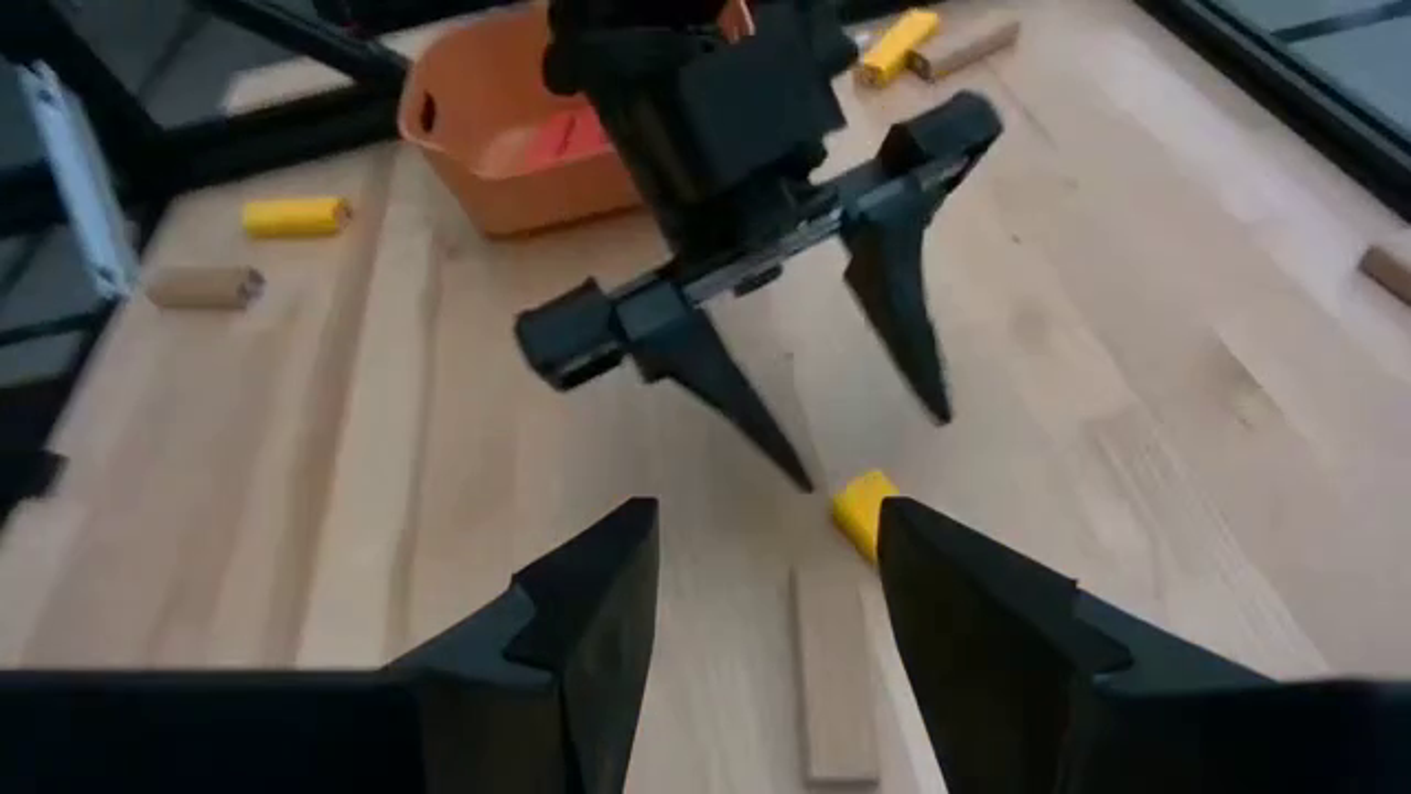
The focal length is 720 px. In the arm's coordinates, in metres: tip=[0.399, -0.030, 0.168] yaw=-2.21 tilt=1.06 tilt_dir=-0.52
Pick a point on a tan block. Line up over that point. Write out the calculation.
Tan block: pixel (834, 704)
Where the gripper would land: (846, 772)
Error right in the picture ≈ -0.001 m
Error up in the picture ≈ 0.020 m
Picture right, in the arm's axes = (cos(yaw), sin(yaw)) = (cos(-2.21), sin(-2.21)) = (-0.597, -0.803)
Picture up, in the arm's axes = (-sin(yaw), cos(yaw)) = (0.803, -0.597)
Move = error right × picture right + error up × picture up = -0.001 × (-0.597, -0.803) + 0.020 × (0.803, -0.597) = (0.017, -0.011) m
Goal = tip + move = (0.399, -0.030) + (0.017, -0.011) = (0.416, -0.041) m
Length of the move = √(0.017² + (-0.011)²) = 0.02025 m
Lined up before the move (within 0.02 m)? 0.02025 ≥ 0.02, so no
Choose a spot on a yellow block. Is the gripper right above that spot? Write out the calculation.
Yellow block: pixel (863, 503)
Where the gripper would land: (846, 772)
Error right in the picture ≈ 0.018 m
Error up in the picture ≈ 0.093 m
Picture right, in the arm's axes = (cos(yaw), sin(yaw)) = (cos(-2.21), sin(-2.21)) = (-0.597, -0.803)
Picture up, in the arm's axes = (-sin(yaw), cos(yaw)) = (0.803, -0.597)
Move = error right × picture right + error up × picture up = 0.018 × (-0.597, -0.803) + 0.093 × (0.803, -0.597) = (0.064, -0.070) m
Goal = tip + move = (0.399, -0.030) + (0.064, -0.070) = (0.463, -0.100) m
Length of the move = √(0.064² + (-0.070)²) = 0.095 m
Lined up (within 0.02 m)? 0.095 ≥ 0.02, so no
